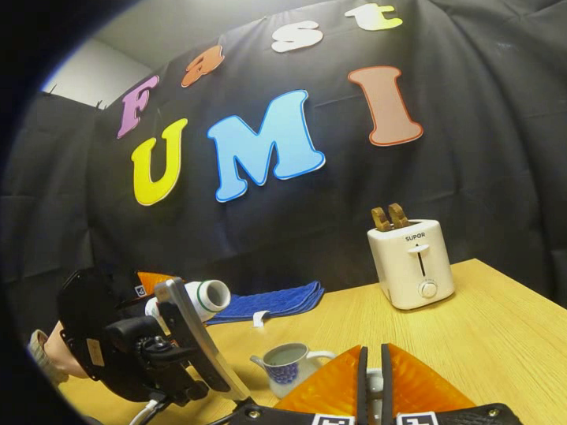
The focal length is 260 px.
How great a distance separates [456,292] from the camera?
35.1 cm

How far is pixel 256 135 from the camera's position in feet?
2.453

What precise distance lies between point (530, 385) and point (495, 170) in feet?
1.939

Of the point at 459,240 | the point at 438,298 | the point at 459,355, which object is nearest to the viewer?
the point at 459,355

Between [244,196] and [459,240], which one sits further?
[244,196]

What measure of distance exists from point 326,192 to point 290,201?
104 mm

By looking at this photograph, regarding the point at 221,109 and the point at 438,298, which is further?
the point at 221,109

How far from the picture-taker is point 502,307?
233 millimetres

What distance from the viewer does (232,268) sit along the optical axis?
758mm

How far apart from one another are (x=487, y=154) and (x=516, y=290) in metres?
0.428

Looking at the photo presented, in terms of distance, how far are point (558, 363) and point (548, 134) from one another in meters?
0.577

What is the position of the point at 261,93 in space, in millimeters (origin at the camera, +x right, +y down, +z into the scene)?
(-106, -448, 769)

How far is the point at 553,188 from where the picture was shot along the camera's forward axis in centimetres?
31.9

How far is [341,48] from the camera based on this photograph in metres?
0.696

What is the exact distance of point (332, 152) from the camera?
26.42 inches

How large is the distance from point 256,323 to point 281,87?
0.769 m

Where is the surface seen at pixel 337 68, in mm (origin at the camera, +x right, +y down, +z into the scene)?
(128, -533, 690)

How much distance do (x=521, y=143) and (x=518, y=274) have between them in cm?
39.6

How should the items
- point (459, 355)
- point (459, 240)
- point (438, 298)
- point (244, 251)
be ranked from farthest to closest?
point (244, 251) → point (459, 240) → point (438, 298) → point (459, 355)

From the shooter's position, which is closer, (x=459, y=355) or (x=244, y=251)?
(x=459, y=355)

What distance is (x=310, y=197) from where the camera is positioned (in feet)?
2.240

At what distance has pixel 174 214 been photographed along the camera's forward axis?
0.814m

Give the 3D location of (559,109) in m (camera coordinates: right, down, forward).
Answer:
(0.594, -0.327, 0.271)
